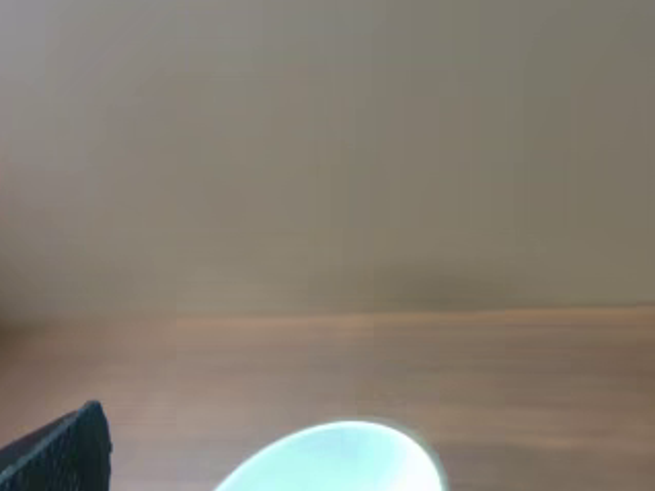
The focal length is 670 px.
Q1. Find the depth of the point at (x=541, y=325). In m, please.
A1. The camera is 0.641 m from the point at (x=541, y=325).

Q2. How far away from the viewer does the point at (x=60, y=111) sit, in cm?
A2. About 79.7 cm from the camera.

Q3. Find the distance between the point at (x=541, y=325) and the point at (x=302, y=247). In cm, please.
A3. Just about 27.4 cm.

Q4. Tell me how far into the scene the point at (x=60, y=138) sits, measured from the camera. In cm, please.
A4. The depth is 82.4 cm.

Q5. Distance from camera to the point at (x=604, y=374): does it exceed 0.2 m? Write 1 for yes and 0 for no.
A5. 1

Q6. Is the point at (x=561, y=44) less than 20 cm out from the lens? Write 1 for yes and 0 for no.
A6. 0

